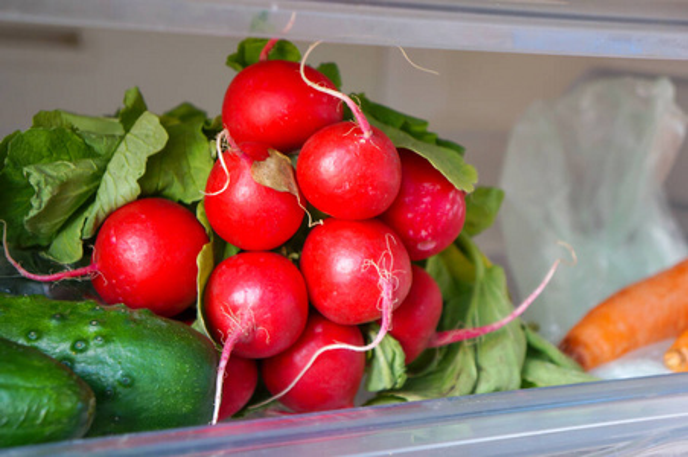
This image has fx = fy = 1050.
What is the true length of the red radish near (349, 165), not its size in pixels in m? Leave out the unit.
0.055

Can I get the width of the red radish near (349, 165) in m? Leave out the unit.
0.031

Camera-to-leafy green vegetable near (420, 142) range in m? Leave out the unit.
0.359

